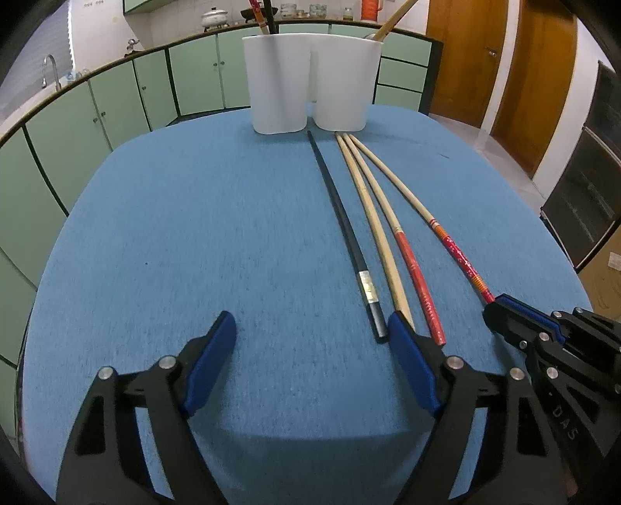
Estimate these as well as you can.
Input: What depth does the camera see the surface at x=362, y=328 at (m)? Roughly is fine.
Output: 0.12
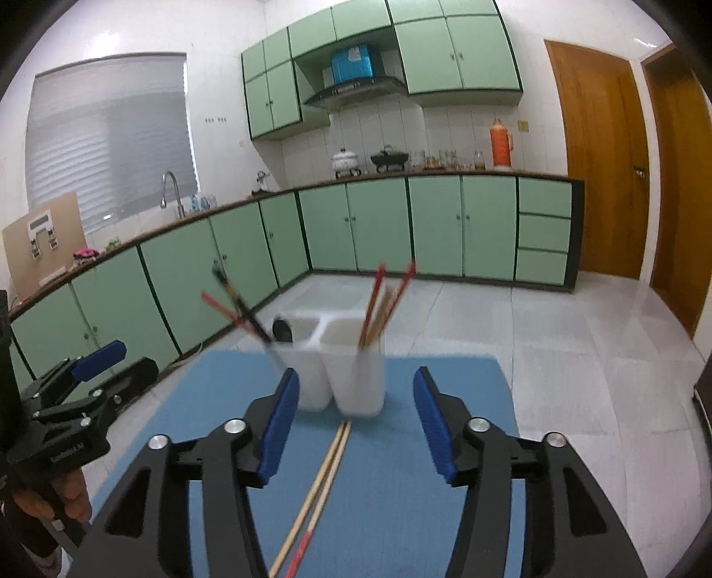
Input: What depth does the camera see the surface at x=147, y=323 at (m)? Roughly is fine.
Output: 1.12
